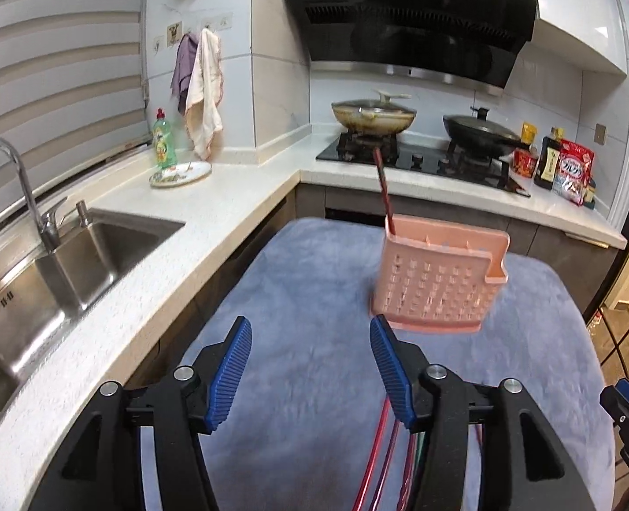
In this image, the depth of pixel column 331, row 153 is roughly 90 cm.
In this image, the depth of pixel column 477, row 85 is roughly 85 cm.
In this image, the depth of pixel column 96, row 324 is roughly 27 cm.
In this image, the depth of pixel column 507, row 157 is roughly 101 cm.
